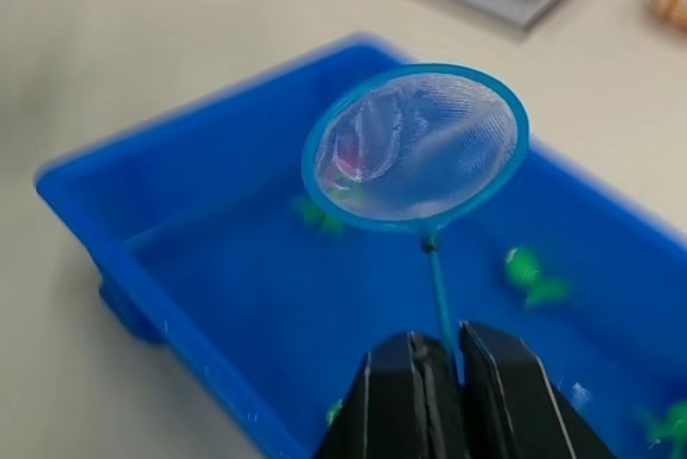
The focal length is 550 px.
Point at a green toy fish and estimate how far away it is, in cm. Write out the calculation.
Position in the image: (521, 262)
Opposite edges: (506, 258), (555, 302)
Apparent size = √((555 - 506)² + (302 - 258)²) = 66 px
True size ≈ 3.3 cm
Depth = focal length · true size / apparent size = 550 · 3.3 / 66 = 27.5 cm
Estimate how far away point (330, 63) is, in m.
0.30
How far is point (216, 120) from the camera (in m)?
0.27
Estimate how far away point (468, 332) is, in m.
0.08
